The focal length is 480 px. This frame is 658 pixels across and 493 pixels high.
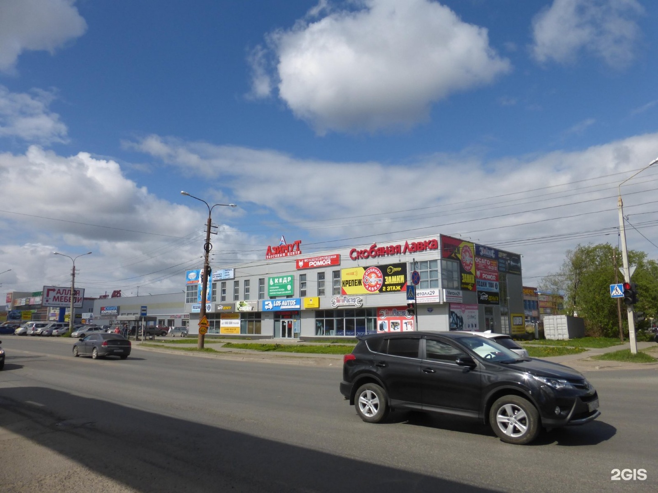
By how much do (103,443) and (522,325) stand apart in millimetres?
49730

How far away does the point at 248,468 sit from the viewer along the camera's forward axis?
19.9ft

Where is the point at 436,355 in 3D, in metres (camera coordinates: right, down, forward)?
(1.80, 1.83, 8.10)

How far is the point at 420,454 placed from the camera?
6539 mm

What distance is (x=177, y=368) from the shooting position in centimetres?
2059

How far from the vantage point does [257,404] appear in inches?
427

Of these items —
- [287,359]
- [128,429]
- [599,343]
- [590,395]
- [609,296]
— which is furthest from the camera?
[609,296]

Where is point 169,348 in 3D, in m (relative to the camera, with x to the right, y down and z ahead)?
(-11.41, 7.35, 34.66)

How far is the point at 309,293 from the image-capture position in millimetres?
49125

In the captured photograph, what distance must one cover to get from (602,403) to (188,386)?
35.4 feet

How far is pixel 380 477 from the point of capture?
564 cm

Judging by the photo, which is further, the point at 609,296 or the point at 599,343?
the point at 609,296

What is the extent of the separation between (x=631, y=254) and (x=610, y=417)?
5589cm

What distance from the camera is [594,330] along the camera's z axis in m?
50.4

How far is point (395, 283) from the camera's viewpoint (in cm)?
4197

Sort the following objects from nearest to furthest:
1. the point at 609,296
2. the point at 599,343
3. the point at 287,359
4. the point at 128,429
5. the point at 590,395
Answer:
the point at 590,395
the point at 128,429
the point at 287,359
the point at 599,343
the point at 609,296

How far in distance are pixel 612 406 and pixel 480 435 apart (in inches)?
177

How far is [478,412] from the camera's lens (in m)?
7.36

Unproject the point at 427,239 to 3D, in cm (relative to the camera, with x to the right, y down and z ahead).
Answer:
(831, -56, 4084)

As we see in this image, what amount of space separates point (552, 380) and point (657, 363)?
62.1ft

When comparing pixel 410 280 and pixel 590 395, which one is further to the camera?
pixel 410 280

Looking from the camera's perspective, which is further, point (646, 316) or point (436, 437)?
point (646, 316)

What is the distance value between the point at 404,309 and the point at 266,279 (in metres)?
18.4
